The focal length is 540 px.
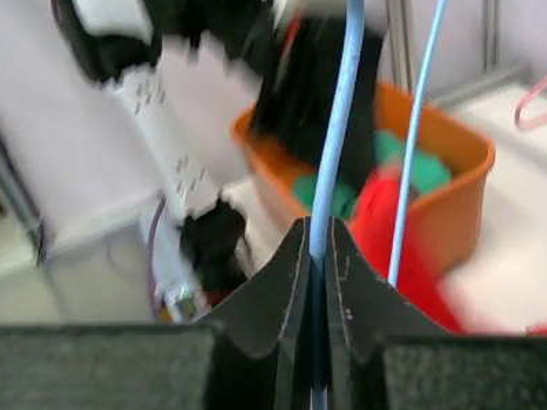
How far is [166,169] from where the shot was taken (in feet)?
2.21

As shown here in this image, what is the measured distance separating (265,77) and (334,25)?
0.06 metres

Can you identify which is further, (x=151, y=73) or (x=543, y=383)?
(x=151, y=73)

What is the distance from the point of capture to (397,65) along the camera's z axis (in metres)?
0.98

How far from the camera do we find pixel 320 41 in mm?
323

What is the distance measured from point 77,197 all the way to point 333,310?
38.03 inches

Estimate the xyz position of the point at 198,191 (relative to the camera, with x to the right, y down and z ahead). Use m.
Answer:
(-0.095, -0.018, 0.697)

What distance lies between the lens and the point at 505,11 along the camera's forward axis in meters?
1.10

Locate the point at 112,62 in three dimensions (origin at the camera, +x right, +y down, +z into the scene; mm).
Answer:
(-183, -163, 619)

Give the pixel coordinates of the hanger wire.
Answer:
(351, 40)

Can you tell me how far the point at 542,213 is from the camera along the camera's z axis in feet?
2.60

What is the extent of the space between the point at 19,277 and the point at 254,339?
3.156ft

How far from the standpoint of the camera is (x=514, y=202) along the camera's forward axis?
2.712 ft

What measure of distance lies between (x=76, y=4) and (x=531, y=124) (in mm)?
825

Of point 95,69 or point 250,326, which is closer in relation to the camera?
point 250,326

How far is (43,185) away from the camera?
3.100 feet

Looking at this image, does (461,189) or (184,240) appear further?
(184,240)

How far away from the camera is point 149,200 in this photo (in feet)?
3.38
